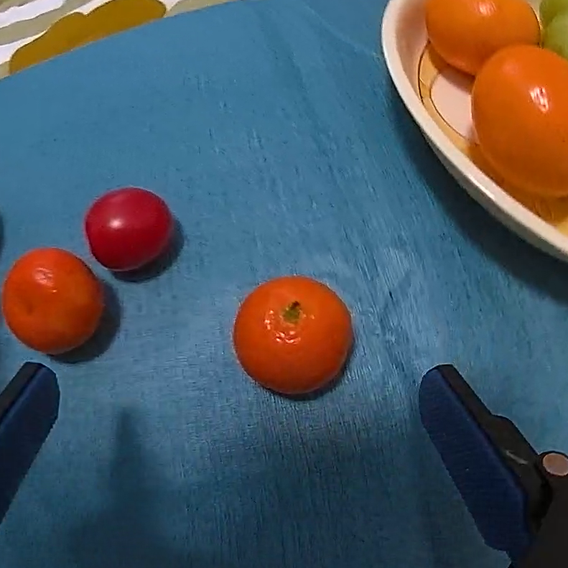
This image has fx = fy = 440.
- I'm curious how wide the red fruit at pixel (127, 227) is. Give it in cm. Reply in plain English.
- Close to 3.2 cm.
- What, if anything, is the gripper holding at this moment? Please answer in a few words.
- Nothing; the gripper is open.
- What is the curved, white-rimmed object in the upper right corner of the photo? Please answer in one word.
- Bowl
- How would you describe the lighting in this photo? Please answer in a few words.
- Somewhat dim, with soft shadows.
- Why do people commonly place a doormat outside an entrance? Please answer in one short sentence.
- It allows people to wipe dirt and moisture from their shoes before entering.
